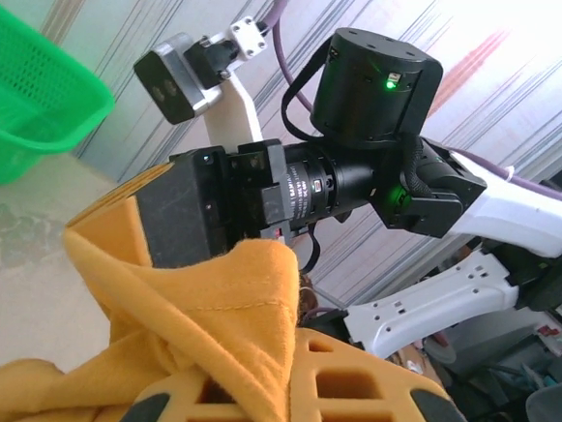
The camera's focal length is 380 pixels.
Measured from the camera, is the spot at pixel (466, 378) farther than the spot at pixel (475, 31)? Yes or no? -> Yes
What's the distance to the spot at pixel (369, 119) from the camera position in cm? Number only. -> 23
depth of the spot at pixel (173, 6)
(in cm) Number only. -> 55
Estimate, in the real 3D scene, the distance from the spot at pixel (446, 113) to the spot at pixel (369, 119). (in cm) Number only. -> 49
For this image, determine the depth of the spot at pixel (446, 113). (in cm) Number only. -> 65
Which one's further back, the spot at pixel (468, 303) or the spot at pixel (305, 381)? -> spot at pixel (468, 303)
